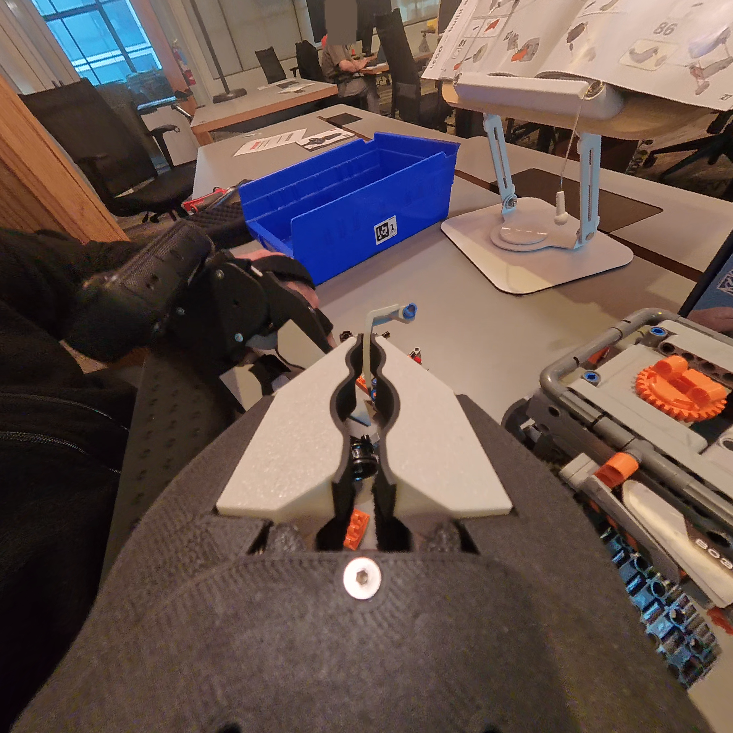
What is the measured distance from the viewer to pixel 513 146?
68.0 cm

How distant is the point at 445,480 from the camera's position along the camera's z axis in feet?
0.23

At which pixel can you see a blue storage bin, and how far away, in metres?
(357,210), 0.408 metres

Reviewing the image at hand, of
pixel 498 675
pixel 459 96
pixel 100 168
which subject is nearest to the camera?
pixel 498 675

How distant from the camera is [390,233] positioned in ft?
1.54

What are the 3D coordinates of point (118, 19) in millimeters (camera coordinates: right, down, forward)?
(-3193, -4471, 3960)

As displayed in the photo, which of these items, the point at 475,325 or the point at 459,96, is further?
the point at 459,96

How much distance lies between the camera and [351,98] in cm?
352.0

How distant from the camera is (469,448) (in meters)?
0.08

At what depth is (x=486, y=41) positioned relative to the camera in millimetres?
354

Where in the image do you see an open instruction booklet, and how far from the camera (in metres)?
(594, 36), 0.243 metres

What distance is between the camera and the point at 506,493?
6.7 centimetres

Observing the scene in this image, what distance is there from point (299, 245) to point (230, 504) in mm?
382

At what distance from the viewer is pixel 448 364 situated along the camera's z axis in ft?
1.03

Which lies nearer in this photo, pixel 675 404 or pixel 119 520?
pixel 675 404

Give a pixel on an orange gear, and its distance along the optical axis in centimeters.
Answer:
(684, 393), 13.5 centimeters

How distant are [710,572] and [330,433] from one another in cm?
13.3

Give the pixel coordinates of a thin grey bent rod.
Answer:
(370, 324)

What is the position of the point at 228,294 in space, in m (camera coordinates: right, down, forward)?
(-0.091, -0.048, 0.203)

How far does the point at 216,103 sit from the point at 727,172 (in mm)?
3208

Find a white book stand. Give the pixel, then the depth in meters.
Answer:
(547, 238), 0.414 meters

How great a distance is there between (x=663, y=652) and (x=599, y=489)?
78mm
